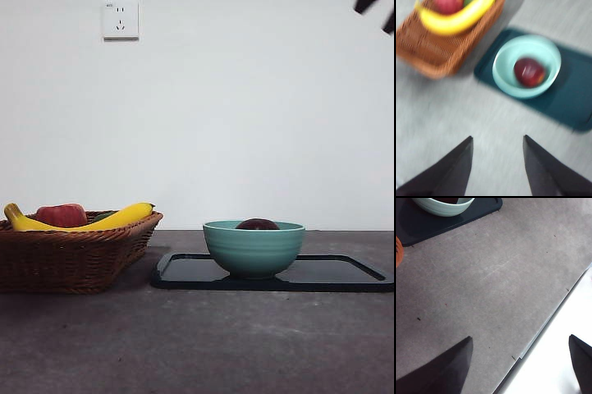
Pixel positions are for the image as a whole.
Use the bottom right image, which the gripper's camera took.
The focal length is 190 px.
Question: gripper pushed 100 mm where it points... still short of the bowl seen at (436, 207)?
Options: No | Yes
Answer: Yes

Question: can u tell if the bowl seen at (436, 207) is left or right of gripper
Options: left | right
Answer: left

